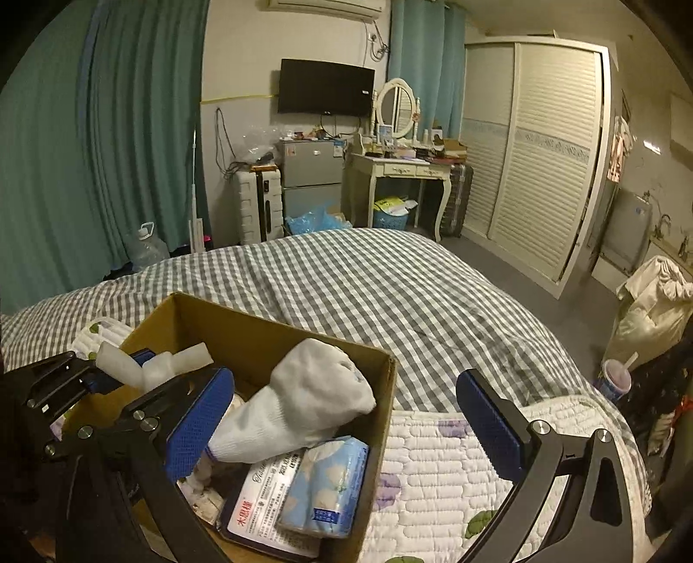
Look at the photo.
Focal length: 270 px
Where along the depth axis is the quilted floral mat at (438, 468), counting from the camera? Give it in m.
~0.212 m
What's the z-distance of the larger sock at (303, 402) from the camera? Give it in m.
~0.163 m
From where the camera stands, is the surface at (318, 417) or the surface at (384, 490) closer?
The surface at (318, 417)
Guess how far the surface at (354, 243) is from the lens. Give it in m.
~0.528 m
